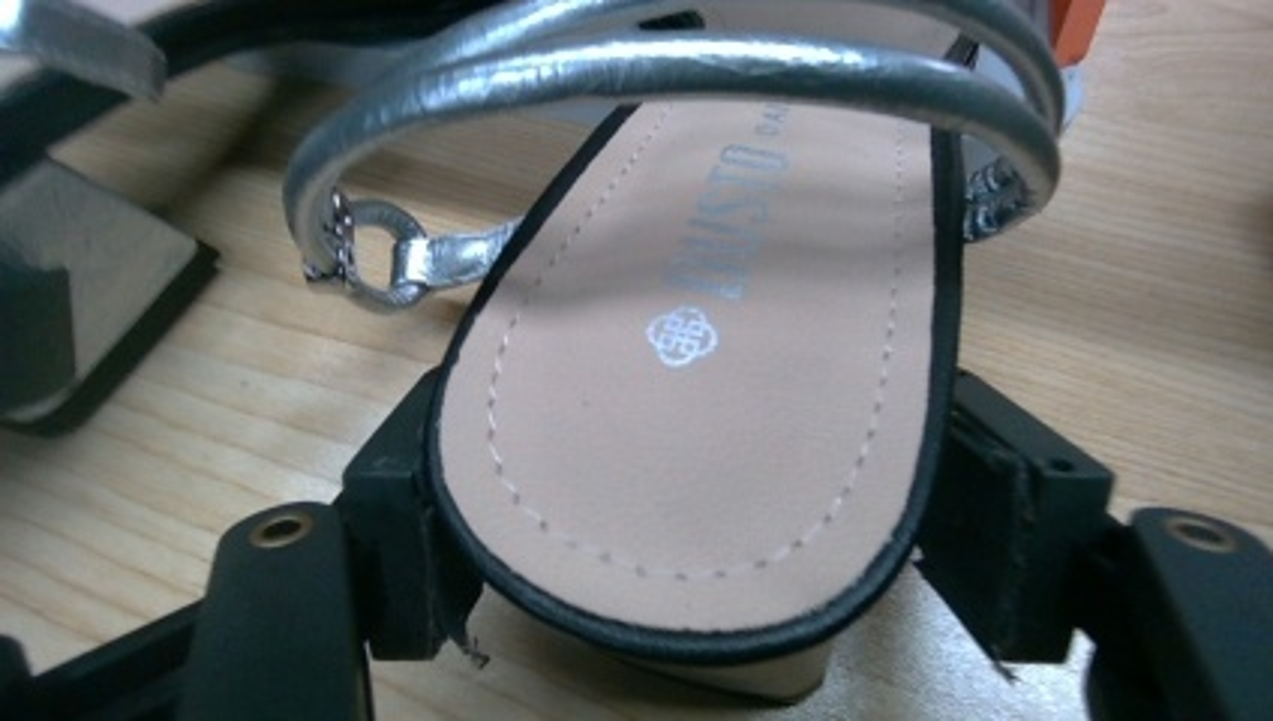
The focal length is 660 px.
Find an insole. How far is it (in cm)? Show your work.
Pixel: (683, 419)
Edge pixels: (464, 337), (930, 389)
Span in the image = sqrt((930 - 464)^2 + (389 - 337)^2) = 469 px
Actual span: about 4.5 cm
Distance from the camera = focal length * actual span / span in the image = 660 * 4.5 / 469 = 6.3 cm
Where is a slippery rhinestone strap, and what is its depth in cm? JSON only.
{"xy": [502, 64], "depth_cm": 5.2}
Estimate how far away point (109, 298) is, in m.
0.12
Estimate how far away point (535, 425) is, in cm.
6.1
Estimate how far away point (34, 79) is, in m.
0.10
